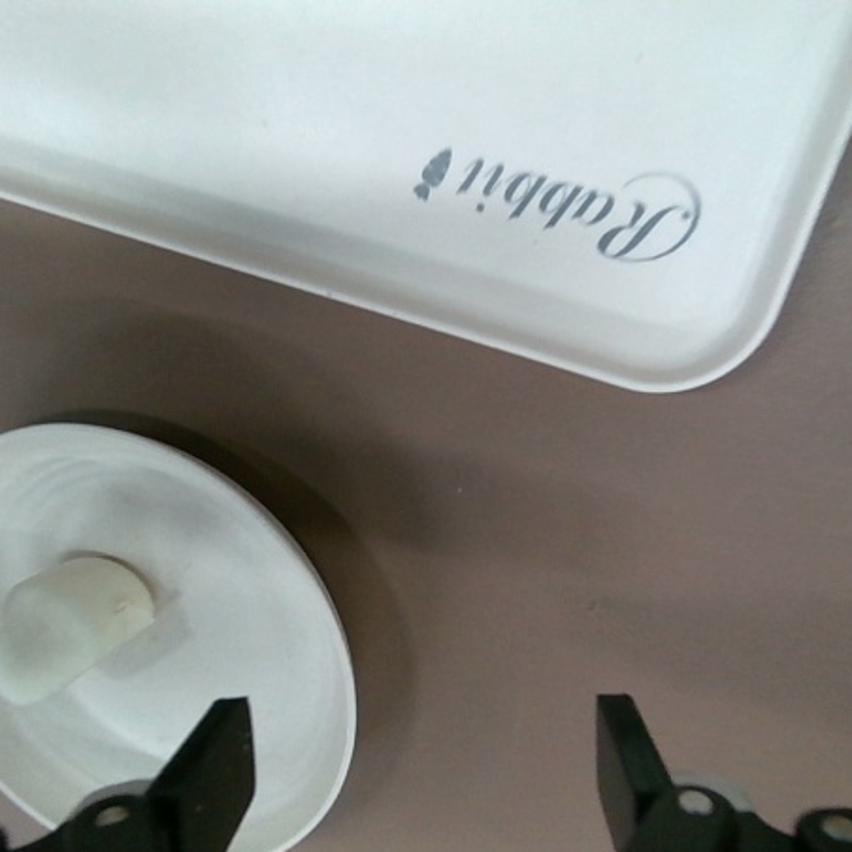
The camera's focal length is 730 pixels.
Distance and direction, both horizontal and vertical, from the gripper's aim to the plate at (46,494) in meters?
left by 0.158 m, up by 0.029 m
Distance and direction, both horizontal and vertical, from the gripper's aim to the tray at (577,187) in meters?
right by 0.044 m, up by 0.134 m
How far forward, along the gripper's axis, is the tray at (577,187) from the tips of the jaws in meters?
0.073 m
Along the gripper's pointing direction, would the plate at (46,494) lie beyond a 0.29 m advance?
nope
